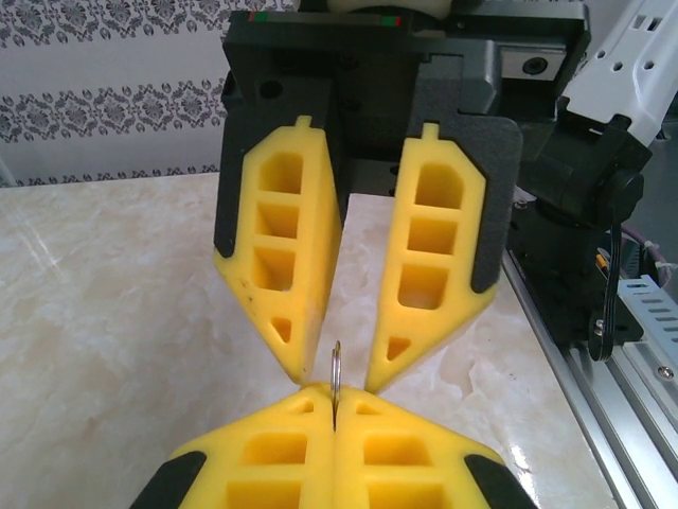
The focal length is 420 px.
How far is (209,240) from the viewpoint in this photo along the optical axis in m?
0.485

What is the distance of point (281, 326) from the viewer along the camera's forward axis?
0.103 m

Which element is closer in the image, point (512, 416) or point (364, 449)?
point (364, 449)

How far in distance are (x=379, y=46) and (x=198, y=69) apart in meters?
0.569

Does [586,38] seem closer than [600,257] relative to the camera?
Yes

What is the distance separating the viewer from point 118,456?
0.973ft

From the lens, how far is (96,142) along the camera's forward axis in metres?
0.657

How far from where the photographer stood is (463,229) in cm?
9.5

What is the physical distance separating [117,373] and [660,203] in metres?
0.597

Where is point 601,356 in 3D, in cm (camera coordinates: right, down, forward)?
(20.4, 7.5, 31.3)

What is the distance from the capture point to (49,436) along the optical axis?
0.312 m

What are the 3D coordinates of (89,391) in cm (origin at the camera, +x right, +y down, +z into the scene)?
(-19.9, 11.0, 33.9)

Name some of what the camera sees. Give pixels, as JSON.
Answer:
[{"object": "thin silver ring", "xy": [336, 367]}]

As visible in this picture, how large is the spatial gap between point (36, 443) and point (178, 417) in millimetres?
105

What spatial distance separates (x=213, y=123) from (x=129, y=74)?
0.130 m

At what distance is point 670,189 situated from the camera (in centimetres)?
49.3

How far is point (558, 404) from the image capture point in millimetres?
303
